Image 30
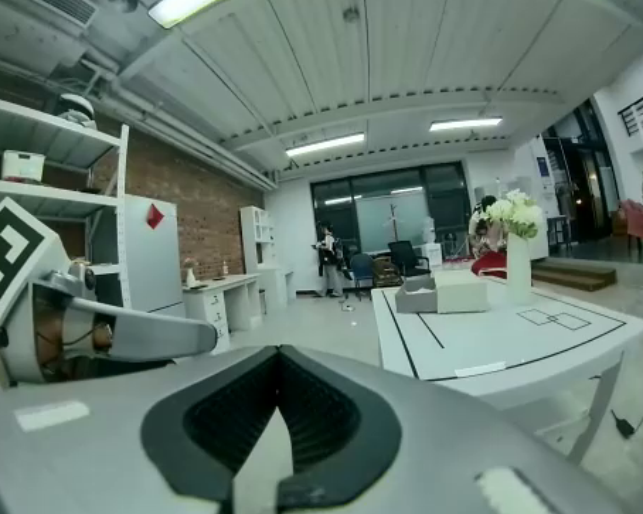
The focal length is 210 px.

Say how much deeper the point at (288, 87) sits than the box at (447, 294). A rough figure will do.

Roughly 5 feet.

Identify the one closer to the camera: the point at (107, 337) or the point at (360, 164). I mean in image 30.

The nearer one is the point at (107, 337).

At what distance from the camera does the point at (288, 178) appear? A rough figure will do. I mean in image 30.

It's about 15 feet away.

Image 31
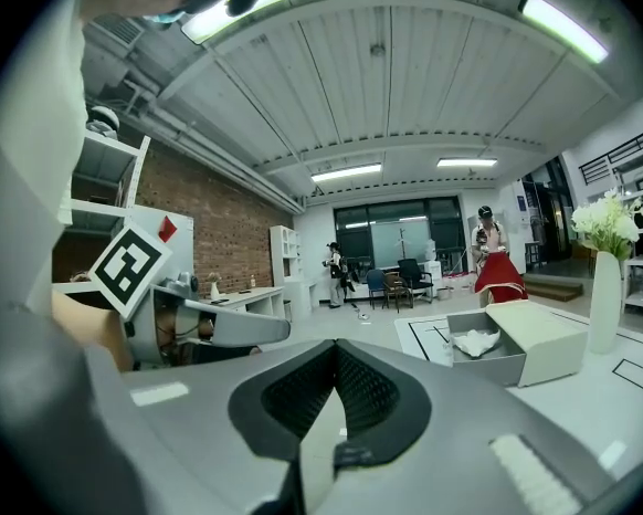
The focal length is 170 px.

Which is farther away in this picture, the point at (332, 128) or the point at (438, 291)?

The point at (438, 291), it's more distant.

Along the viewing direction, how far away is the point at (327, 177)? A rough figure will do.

Depth: 9 feet.

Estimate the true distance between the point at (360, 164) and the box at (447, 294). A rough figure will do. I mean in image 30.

That's roughly 14 feet.

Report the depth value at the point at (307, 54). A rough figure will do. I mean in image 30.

Somewhere near 5 feet.

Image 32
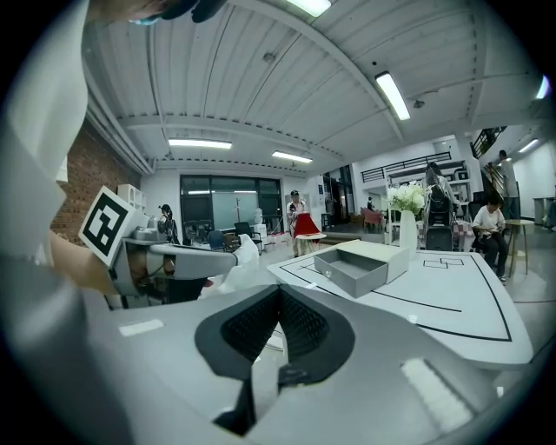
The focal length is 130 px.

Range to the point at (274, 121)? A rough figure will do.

Roughly 7 feet from the viewpoint.

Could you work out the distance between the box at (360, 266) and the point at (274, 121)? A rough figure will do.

That's roughly 9 feet.

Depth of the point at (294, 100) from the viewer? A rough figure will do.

That's 5 feet.

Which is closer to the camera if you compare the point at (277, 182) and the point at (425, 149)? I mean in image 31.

Pretty sure it's the point at (425, 149).

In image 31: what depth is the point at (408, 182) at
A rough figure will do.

The camera is 12 feet from the point at (408, 182).

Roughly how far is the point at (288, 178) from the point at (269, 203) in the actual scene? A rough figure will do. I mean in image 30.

About 2 feet.

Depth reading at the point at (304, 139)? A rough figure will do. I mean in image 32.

The point at (304, 139) sits about 9 feet away.

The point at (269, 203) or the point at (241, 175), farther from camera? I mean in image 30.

The point at (269, 203), by depth.

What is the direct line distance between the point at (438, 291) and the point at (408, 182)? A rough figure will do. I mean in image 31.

Around 9 feet, point to point.

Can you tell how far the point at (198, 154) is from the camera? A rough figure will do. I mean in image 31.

5 feet from the camera.

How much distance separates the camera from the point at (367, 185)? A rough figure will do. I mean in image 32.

It's about 14 feet away.

